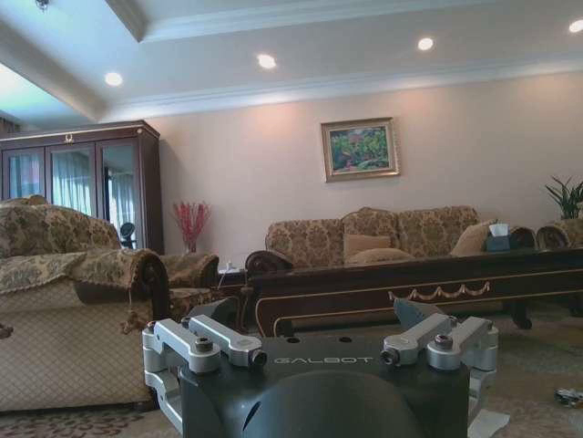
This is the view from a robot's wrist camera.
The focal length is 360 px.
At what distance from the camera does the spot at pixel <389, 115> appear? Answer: 3840 mm
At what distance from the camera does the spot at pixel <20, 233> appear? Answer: 1566 mm
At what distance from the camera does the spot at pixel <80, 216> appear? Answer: 2067 mm
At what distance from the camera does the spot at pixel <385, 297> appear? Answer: 1596 mm
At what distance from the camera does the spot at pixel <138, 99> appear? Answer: 3971 mm
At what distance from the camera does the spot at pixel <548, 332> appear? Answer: 2093 mm
